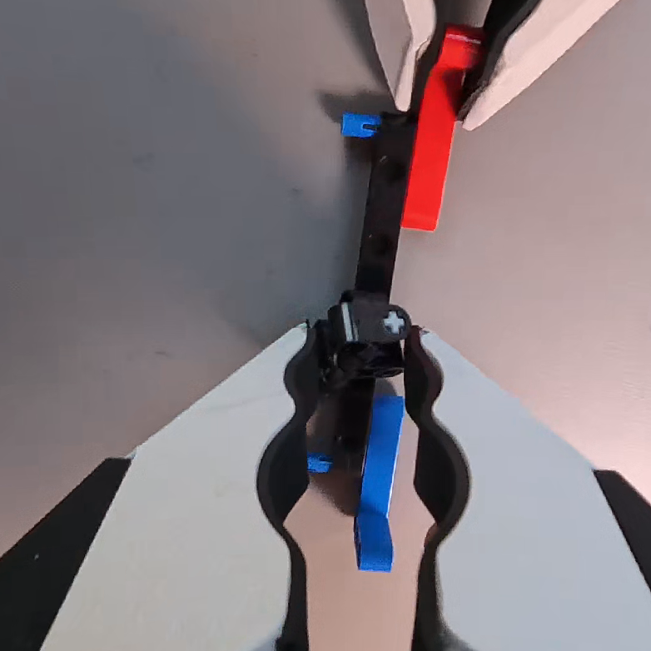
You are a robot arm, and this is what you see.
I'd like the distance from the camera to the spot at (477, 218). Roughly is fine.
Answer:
0.16 m
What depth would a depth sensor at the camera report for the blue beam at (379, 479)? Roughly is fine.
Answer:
0.16 m
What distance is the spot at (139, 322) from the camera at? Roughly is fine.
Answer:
0.16 m
